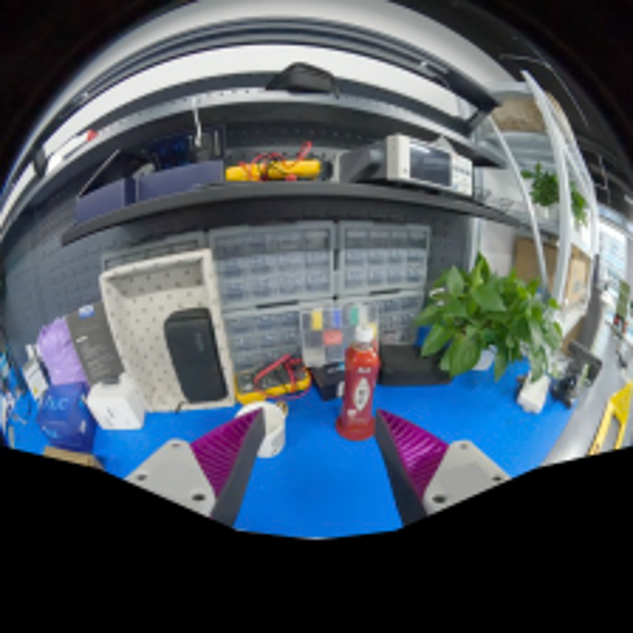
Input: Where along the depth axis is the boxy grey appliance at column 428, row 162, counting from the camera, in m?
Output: 0.335 m
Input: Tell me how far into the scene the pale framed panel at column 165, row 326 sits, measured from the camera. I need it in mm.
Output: 417 mm
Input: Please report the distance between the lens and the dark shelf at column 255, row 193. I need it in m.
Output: 0.350 m
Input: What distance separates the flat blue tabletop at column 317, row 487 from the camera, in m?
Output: 0.345 m
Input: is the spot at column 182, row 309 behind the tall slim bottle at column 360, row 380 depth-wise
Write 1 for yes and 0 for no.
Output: 1
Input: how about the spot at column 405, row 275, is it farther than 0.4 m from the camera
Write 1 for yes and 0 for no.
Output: 1
